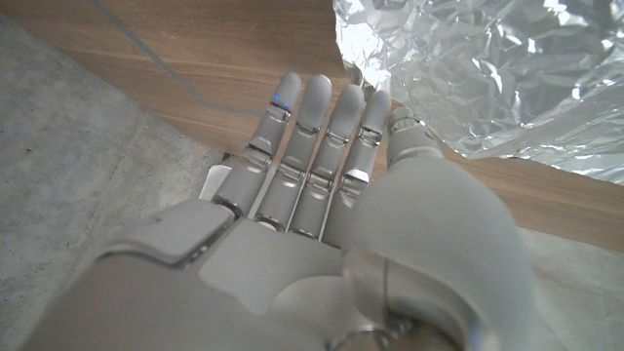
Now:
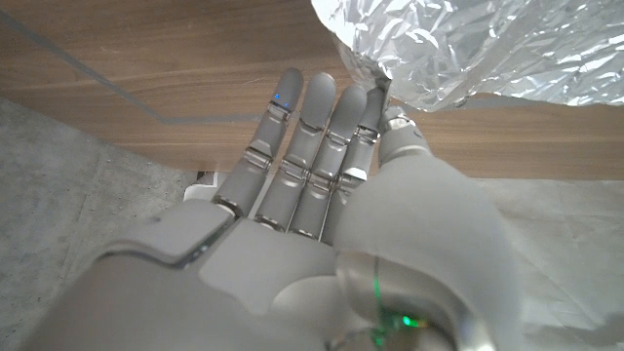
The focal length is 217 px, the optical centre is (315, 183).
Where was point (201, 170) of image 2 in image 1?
[227, 151]
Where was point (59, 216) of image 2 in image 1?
[96, 173]
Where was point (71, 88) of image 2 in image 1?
[126, 59]
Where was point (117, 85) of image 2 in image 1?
[168, 65]
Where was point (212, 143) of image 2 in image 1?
[244, 133]
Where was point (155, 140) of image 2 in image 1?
[192, 118]
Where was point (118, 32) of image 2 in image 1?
[181, 21]
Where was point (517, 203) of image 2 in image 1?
[548, 261]
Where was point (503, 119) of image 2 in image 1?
[559, 180]
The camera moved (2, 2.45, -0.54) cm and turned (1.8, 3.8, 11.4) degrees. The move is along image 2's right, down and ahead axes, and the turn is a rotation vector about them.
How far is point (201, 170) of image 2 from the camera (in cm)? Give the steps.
Same point in image 1: (227, 151)
Lens distortion: small
Corrected for the turn = (227, 151) rotated by (-1.8, -3.8, -11.4) degrees = (206, 177)
Parallax in y = 177 - 170 = 7 px, too small to triangulate
Depth ≈ 58.4 cm
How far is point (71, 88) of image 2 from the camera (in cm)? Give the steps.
Same point in image 1: (126, 59)
Lens distortion: small, but non-square pixels can throw off triangulation
Depth ≈ 28.1 cm
